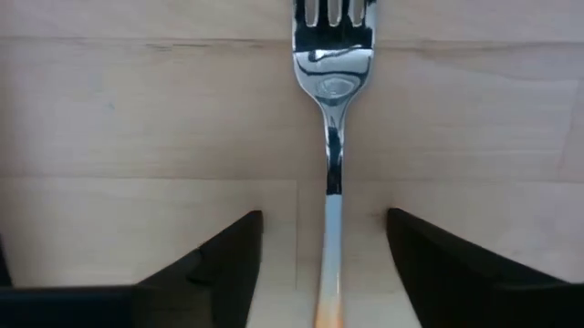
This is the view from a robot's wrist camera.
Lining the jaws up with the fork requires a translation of 0.2 cm to the right and 6.1 cm up.
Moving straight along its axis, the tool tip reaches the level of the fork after 0.6 cm.
